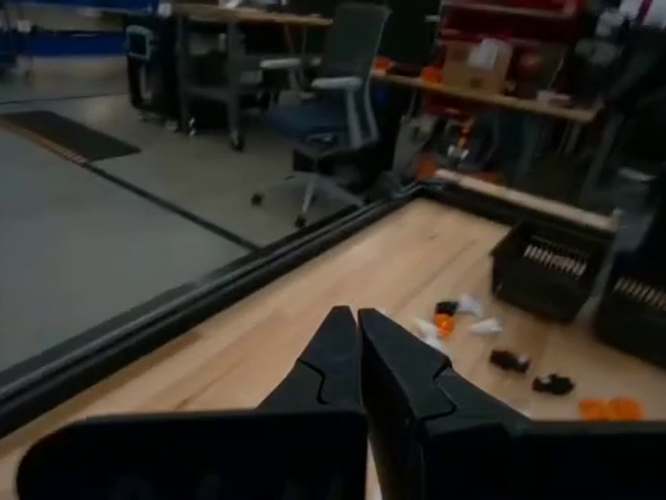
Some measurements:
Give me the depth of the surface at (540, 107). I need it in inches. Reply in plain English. Measured from the camera, the surface at (540, 107) is 96.4in away.
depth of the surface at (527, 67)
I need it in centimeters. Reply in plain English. Along the camera's viewing axis, the surface at (527, 67) is 259.6cm out.
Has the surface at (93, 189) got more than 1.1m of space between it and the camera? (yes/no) Yes.
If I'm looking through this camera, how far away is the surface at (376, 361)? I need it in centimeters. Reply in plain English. The camera is separated from the surface at (376, 361) by 8.5cm.
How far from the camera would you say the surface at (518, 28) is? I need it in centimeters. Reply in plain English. From the lens, the surface at (518, 28) is about 326.6cm away.
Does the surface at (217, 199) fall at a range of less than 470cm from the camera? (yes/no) Yes.
